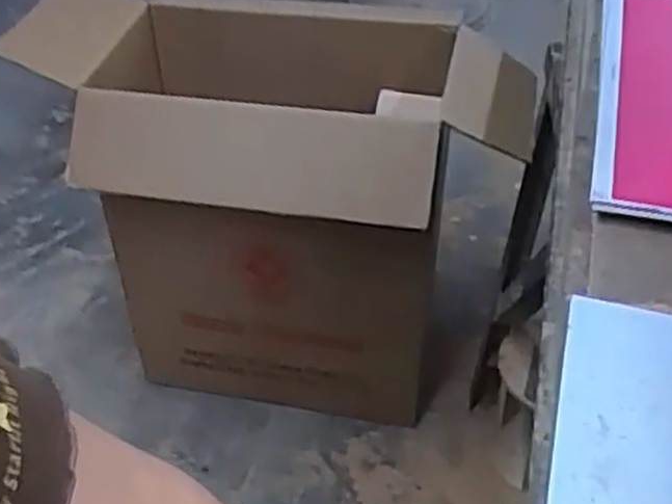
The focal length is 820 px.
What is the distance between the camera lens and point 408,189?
941mm

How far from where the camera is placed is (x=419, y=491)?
49.28 inches

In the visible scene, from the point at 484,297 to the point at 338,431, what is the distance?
1.298 feet

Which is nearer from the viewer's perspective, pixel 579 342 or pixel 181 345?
pixel 579 342

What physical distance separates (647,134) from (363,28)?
416 millimetres

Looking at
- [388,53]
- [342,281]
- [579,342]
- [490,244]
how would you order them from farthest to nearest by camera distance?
[490,244]
[388,53]
[342,281]
[579,342]

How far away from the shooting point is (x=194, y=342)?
4.310 feet

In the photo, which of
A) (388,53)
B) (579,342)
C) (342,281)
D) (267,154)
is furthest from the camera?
(388,53)

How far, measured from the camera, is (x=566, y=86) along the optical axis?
88.4 centimetres

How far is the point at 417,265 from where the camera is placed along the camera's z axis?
102.7 centimetres

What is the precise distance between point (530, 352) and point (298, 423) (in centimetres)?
39.8

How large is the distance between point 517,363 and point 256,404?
466 millimetres

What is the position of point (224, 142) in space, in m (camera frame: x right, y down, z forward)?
(-0.134, -0.131, 0.987)

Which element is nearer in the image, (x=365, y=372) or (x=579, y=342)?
(x=579, y=342)

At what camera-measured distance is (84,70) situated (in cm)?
108.8

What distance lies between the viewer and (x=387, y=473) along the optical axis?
1273 mm

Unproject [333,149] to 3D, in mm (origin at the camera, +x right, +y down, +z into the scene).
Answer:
(-3, -118, 949)

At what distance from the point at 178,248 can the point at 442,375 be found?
0.608m

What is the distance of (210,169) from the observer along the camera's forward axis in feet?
3.262

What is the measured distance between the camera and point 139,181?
1014 mm

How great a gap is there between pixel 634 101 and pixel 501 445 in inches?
22.05

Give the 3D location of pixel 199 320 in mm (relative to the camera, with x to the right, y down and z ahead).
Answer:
(-212, 107, 1272)

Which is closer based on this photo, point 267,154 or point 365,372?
point 267,154
